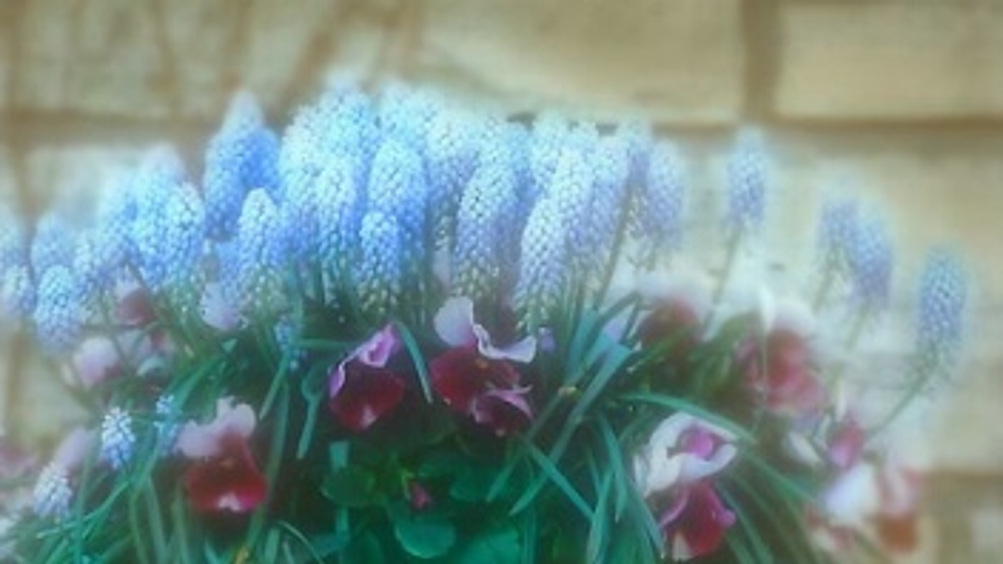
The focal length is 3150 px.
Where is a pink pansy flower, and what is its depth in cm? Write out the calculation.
Position in the image: (688, 482)
Endpoints: (679, 414), (693, 556)
Size in pixels = √((693 − 679)² + (556 − 414)²) = 143 px
Real size ≈ 4.9 cm
Depth = focal length × real size ÷ size in pixels = 3150 × 4.9 ÷ 143 = 107.9 cm
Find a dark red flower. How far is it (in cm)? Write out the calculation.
Position in the image: (480, 371)
Endpoints: (443, 306), (514, 431)
Size in pixels = √((514 − 443)² + (431 − 306)²) = 144 px
Real size ≈ 4.9 cm
Depth = focal length × real size ÷ size in pixels = 3150 × 4.9 ÷ 144 = 107.2 cm
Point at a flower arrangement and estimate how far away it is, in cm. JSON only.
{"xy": [431, 431], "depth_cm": 106.9}
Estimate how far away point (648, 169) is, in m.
1.124
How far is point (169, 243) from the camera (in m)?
1.101
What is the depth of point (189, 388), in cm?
107.6
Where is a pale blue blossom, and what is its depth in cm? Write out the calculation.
Position in the image: (237, 166)
Endpoints: (217, 237), (255, 101)
Size in pixels = √((255 − 217)² + (237 − 101)²) = 141 px
Real size ≈ 5.0 cm
Depth = focal length × real size ÷ size in pixels = 3150 × 5.0 ÷ 141 = 111.7 cm
